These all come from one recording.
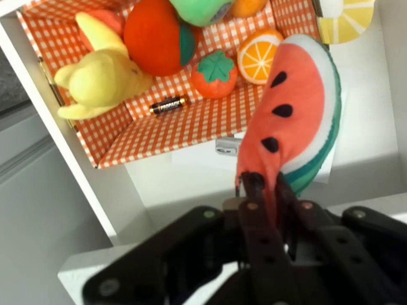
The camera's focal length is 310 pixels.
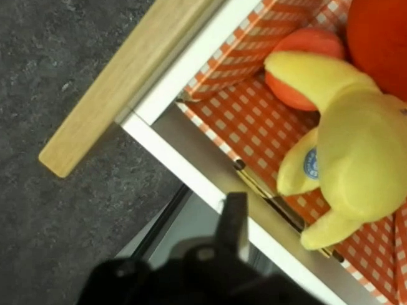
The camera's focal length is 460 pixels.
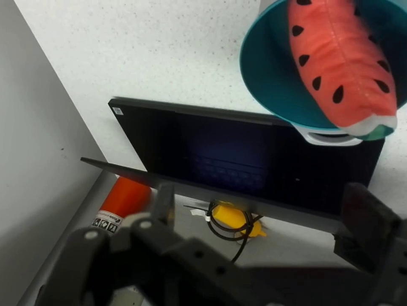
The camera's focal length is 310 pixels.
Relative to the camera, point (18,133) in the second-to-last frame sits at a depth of 141.4 centimetres.
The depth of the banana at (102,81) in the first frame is 28.5 centimetres.
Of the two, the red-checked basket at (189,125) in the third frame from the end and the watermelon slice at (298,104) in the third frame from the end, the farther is the red-checked basket.
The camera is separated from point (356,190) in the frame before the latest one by 19.4 centimetres.
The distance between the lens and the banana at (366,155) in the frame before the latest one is 19.3 centimetres.
